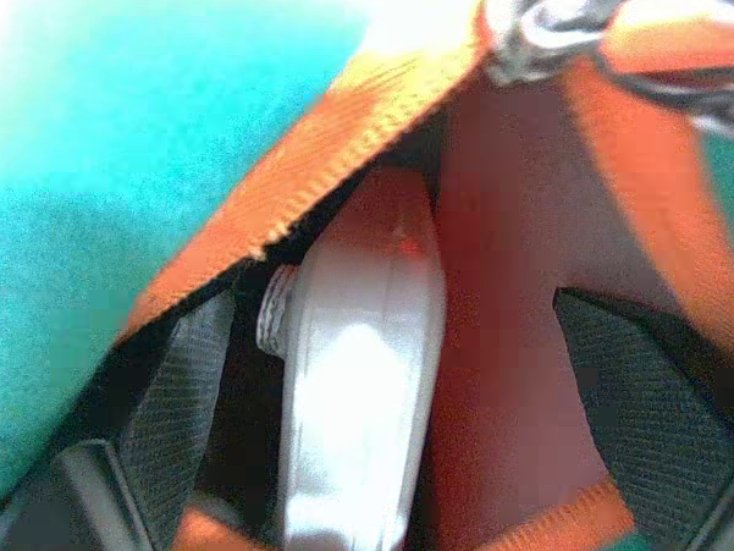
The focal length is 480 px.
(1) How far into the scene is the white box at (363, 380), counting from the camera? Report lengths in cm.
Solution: 8.2 cm.
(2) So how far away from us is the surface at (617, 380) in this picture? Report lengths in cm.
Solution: About 7.8 cm from the camera.
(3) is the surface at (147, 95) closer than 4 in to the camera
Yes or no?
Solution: yes
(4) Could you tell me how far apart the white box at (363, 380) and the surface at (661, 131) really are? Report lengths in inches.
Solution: I'd say 2.3 in.
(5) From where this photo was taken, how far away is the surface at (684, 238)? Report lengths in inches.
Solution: Depth: 2.7 in.
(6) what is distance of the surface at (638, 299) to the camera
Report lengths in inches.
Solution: That's 3.2 in.
